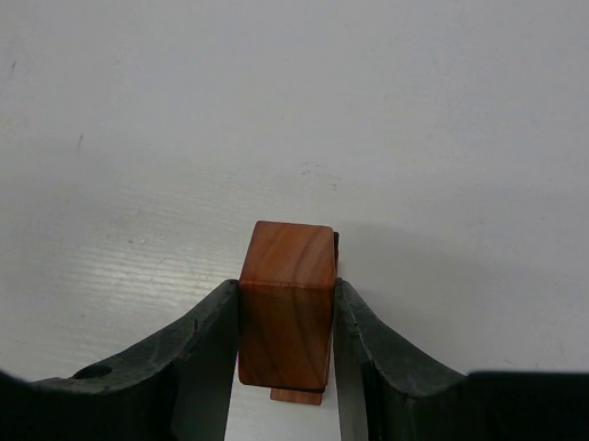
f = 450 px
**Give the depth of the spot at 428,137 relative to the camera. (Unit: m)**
0.313 metres

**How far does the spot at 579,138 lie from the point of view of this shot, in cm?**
30.8 centimetres

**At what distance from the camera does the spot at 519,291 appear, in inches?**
10.9 inches

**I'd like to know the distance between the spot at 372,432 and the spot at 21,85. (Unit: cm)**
37.6 centimetres

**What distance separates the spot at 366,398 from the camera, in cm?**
6.8 centimetres

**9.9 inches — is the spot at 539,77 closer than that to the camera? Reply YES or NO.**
NO

